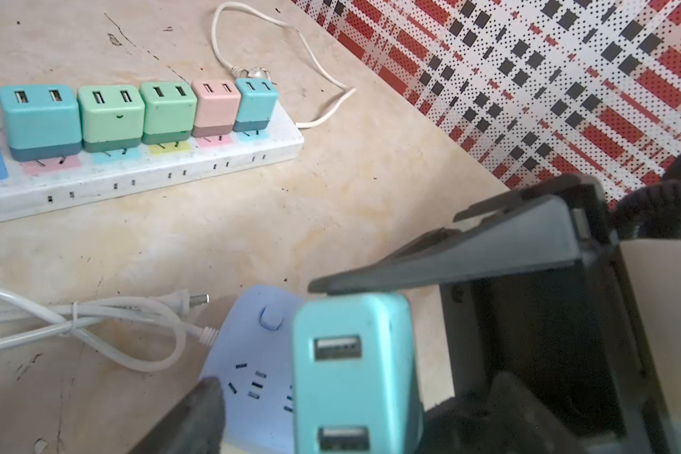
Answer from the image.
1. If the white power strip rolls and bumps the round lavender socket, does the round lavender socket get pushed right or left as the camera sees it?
Right
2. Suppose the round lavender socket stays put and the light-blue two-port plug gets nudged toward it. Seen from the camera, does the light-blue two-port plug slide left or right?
Left
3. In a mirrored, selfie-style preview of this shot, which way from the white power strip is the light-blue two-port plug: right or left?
Left
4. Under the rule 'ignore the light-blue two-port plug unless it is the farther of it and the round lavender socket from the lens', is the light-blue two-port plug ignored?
Yes
